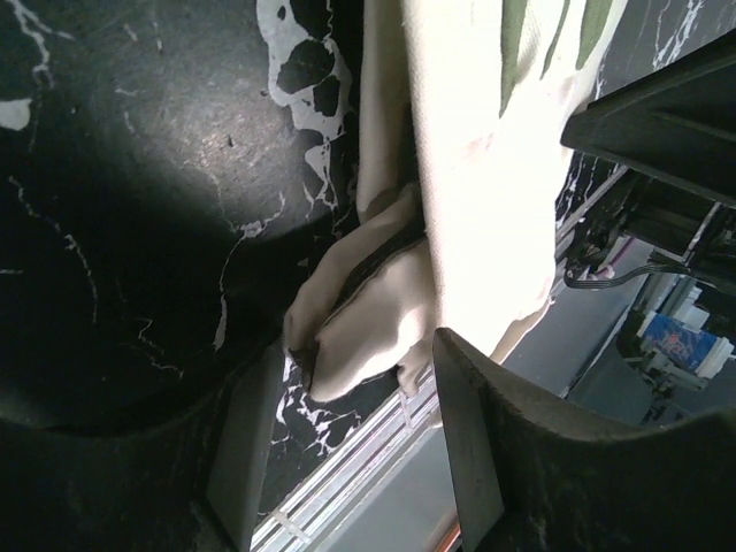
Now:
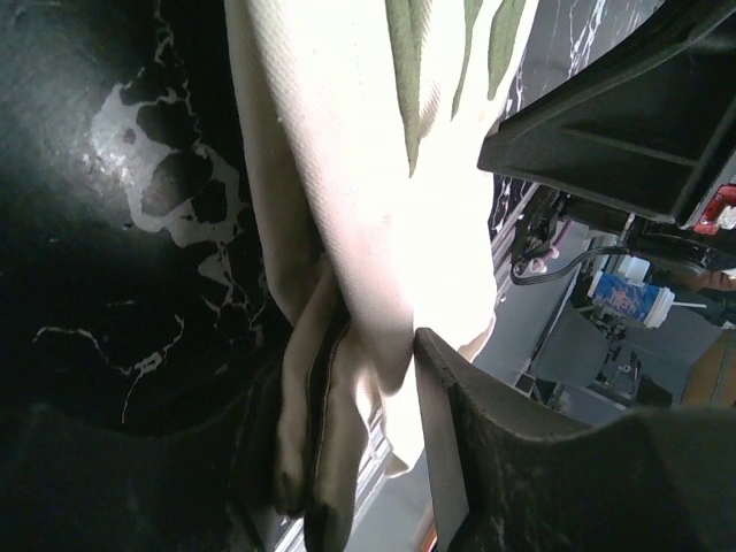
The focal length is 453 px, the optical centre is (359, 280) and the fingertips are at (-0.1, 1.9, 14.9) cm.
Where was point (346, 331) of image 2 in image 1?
[417, 244]
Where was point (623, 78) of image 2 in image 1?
[723, 64]
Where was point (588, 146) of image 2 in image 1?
[676, 131]
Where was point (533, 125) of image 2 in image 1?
[623, 105]
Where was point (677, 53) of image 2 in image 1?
out of view
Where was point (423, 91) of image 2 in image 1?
[524, 35]
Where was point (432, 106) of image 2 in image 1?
[530, 54]
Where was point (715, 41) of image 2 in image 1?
out of view
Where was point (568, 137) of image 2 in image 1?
[657, 120]
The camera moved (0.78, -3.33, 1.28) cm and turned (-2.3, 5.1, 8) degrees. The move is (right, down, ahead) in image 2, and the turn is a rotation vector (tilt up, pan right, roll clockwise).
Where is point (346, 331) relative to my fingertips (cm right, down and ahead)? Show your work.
In image 1: (417, 244)
Lens distortion: small
Without the rotation = (417, 244) rotated by (2.3, -5.1, -8) degrees = (370, 221)
Parallax in y = 221 − 331 = -110 px
Pixels from centre = 221 − 280 = -59 px
Depth = (focal length × move down − pixels from centre × move ahead) ÷ parallax = (453 × (-3.33) − (-59) × 1.28) ÷ (-110) = (-1508.49 − (-75.52)) ÷ (-110) = -1432.97 ÷ (-110) = 13.0 cm
Right of the camera = (x − centre x) × depth ÷ focal length = (346 − 359) × 13.0 ÷ 453 = -0.4 cm
Down from the camera = (y − centre y) × depth ÷ focal length = (331 − 280) × 13.0 ÷ 453 = 1.5 cm
From the fingertips = (right, down, depth) − fingertips = (-0.4, 1.5, 13.0) − (-0.1, 1.9, 14.9) = (-0.3, -0.4, -1.9) cm
Is that point where the fingertips would close? maybe
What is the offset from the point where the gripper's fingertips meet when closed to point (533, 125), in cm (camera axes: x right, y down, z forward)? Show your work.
In image 1: (623, 105)
Lens distortion: small
Without the rotation = (623, 105) rotated by (2.3, -5.1, -8) degrees = (549, 60)
Parallax in y = 60 − 125 = -65 px
Pixels from centre = 60 − 280 = -220 px
Depth = (focal length × move down − pixels from centre × move ahead) ÷ parallax = (453 × (-3.33) − (-220) × 1.28) ÷ (-65) = (-1508.49 − (-281.6)) ÷ (-65) = -1226.89 ÷ (-65) = 18.9 cm
Right of the camera = (x − centre x) × depth ÷ focal length = (533 − 359) × 18.9 ÷ 453 = 7.3 cm
Down from the camera = (y − centre y) × depth ÷ focal length = (125 − 280) × 18.9 ÷ 453 = -6.5 cm
From the fingertips = (right, down, depth) − fingertips = (7.3, -6.5, 18.9) − (-0.1, 1.9, 14.9) = (7.4, -8.4, 4.0) cm
Is that point where the fingertips would close? no
